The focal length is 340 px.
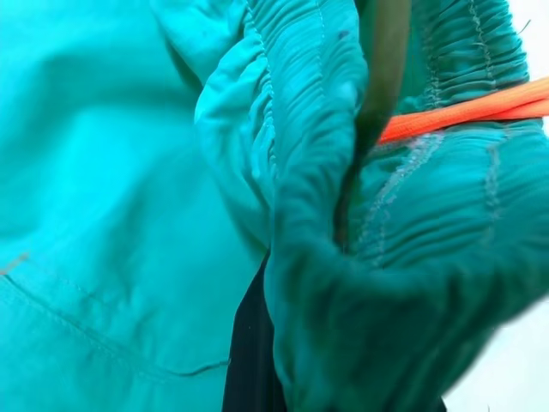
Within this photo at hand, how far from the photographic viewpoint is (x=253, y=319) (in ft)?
0.213

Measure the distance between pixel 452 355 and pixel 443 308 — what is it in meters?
0.011

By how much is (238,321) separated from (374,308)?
2.7cm

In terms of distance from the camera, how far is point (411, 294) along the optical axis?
0.074 m

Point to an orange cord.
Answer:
(463, 116)

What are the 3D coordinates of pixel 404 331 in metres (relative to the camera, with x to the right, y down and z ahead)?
(0.025, 0.024, 0.065)

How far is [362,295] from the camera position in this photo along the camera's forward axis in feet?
0.212

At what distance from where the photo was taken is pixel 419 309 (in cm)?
7.2

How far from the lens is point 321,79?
0.242ft

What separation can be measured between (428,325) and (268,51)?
7.9cm

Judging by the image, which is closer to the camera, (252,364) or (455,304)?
(252,364)

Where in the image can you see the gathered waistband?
(317, 172)

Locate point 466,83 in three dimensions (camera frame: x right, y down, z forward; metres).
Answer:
(0.053, -0.033, 0.092)

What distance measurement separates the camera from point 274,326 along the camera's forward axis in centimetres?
6.1

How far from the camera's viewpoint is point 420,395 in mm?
63

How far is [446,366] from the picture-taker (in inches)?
2.90
